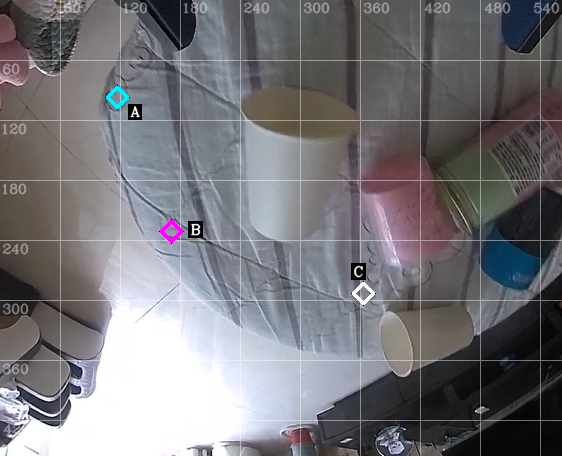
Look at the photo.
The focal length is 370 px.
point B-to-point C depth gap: 6 cm.
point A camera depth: 25 cm.
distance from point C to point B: 20 cm.
